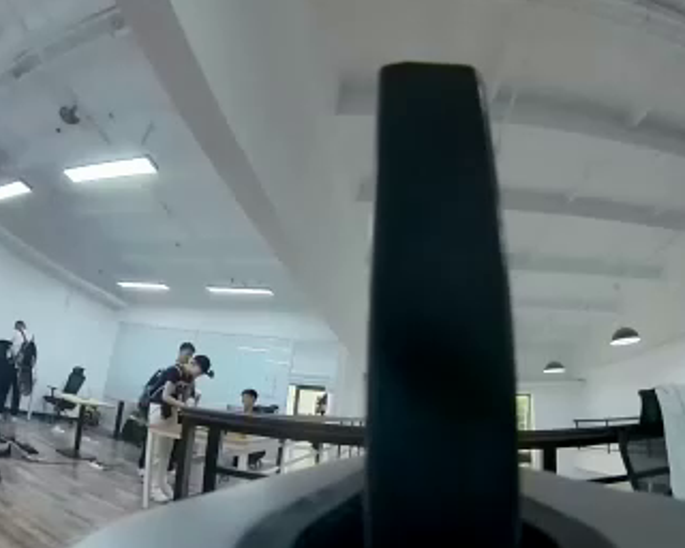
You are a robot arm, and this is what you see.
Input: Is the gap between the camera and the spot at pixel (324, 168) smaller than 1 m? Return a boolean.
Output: False
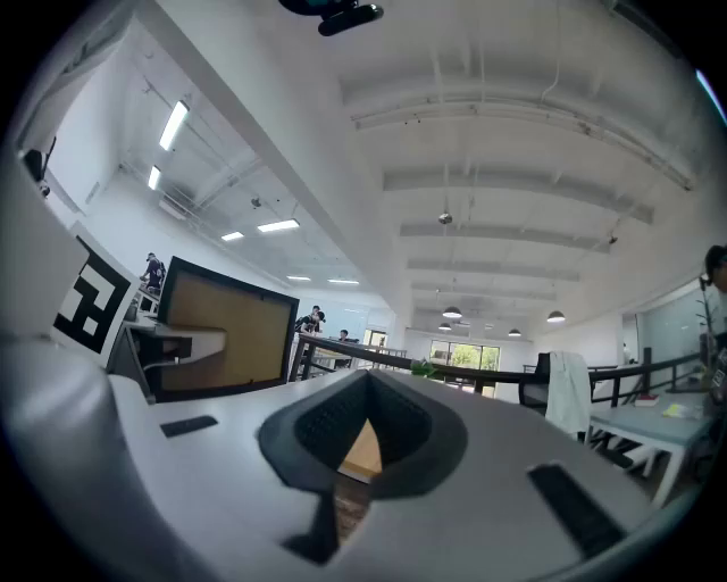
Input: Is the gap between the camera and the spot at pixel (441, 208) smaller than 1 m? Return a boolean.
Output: False
